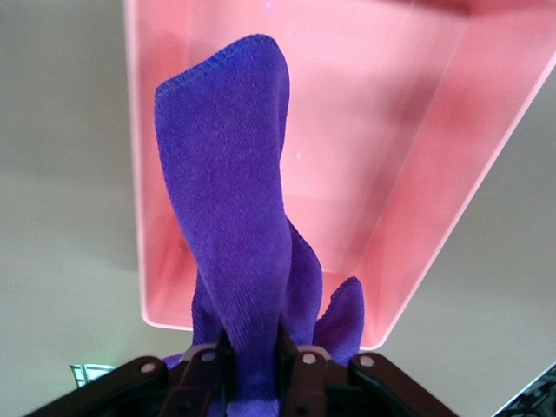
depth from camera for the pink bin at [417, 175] Approximately 0.309 metres.
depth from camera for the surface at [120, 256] Approximately 0.402 metres.
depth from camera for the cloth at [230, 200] Approximately 0.134 metres.
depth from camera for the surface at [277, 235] Approximately 0.139 metres.
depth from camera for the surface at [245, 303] Approximately 0.129 metres.
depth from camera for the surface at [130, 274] Approximately 0.419 metres.
